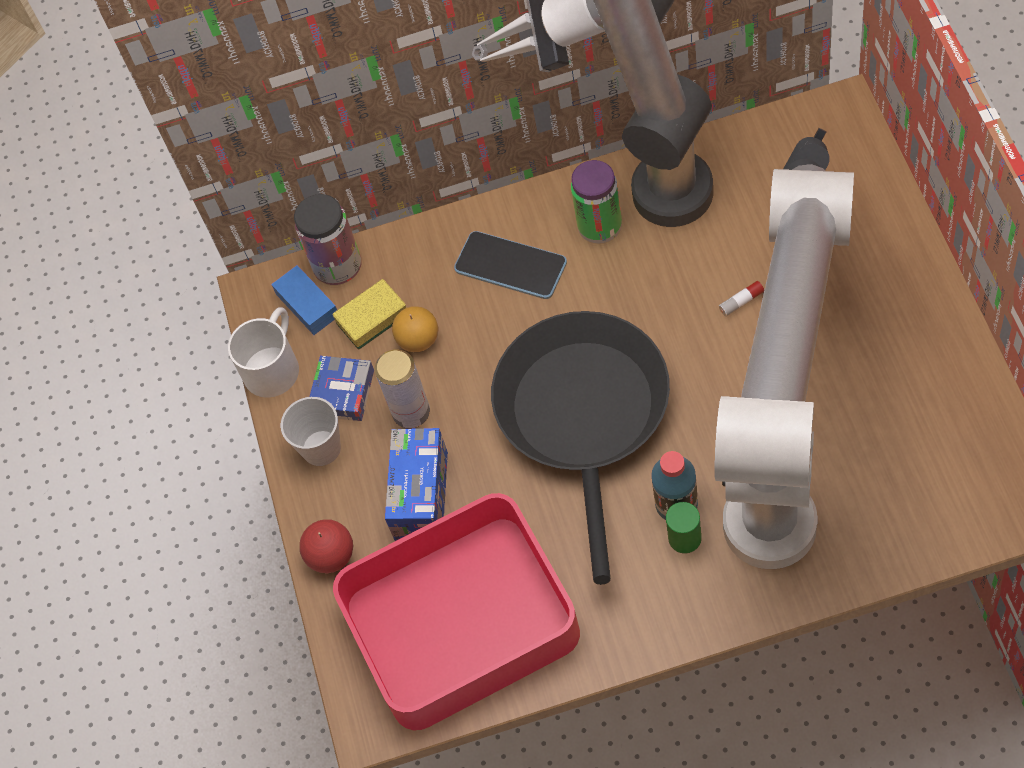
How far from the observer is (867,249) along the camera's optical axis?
2.525 metres

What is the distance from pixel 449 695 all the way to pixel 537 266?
657 mm

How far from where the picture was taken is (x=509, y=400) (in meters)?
2.466

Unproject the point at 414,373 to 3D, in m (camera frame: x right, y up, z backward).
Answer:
(-0.128, 0.014, -2.379)

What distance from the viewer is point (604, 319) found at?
247.9 cm

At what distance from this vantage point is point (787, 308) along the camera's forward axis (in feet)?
6.791

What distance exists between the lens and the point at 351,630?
2273 mm

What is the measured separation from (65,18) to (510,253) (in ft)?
5.501

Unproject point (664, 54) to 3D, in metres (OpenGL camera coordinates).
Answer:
(0.196, 0.423, -2.331)

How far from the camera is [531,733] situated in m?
2.977

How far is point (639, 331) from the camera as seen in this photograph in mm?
2457

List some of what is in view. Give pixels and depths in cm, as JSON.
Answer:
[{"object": "bottle", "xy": [673, 482], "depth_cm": 228.1}, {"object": "battery", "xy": [741, 298], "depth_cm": 249.3}]

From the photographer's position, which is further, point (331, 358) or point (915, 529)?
point (331, 358)

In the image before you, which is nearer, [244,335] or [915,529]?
[915,529]

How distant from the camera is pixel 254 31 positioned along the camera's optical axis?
97.44 inches

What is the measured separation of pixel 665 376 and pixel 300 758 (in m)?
1.022

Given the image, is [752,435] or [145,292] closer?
[752,435]

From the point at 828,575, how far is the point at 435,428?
542 millimetres
